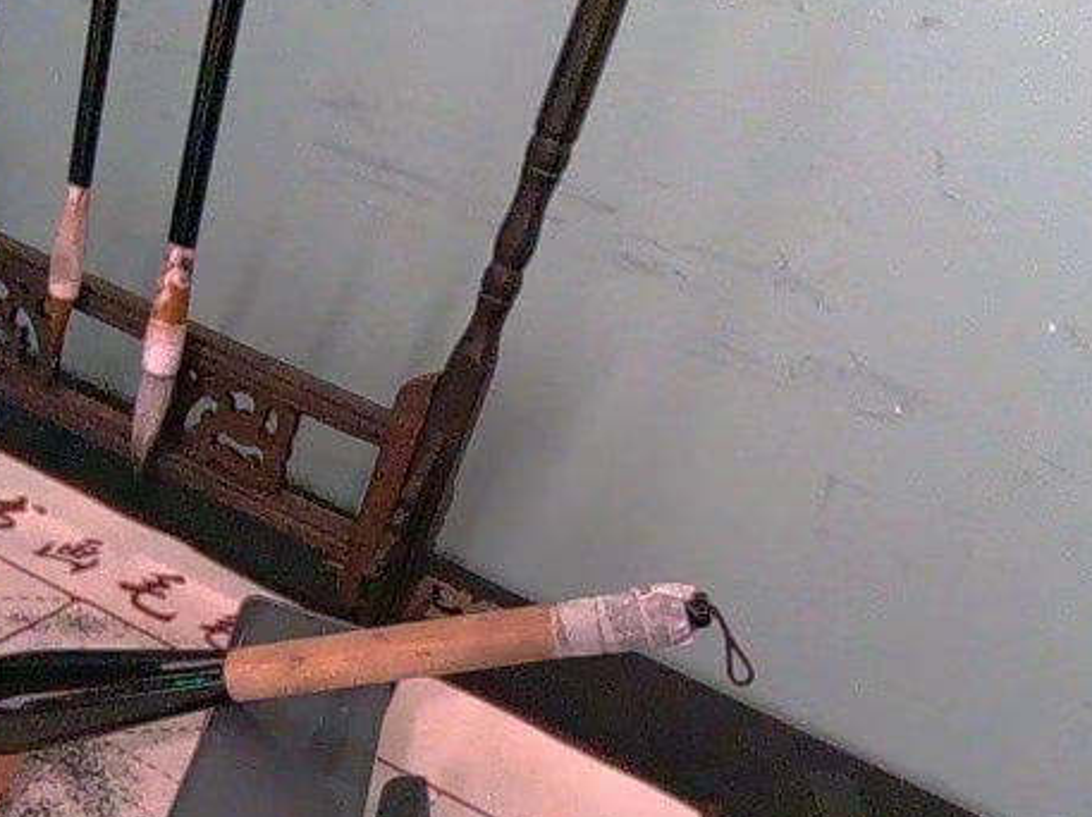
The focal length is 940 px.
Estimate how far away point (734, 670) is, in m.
0.438
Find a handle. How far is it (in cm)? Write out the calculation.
Location: (641, 619)
Endpoints: (225, 682), (690, 611)
Size in the image = √((690 − 225)² + (682 − 611)²) = 470 px
Actual size ≈ 11.2 cm
Depth = focal length × actual size ÷ size in the image = 940 × 11.2 ÷ 470 = 22.4 cm
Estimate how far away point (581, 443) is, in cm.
42.6
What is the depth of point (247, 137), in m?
0.419
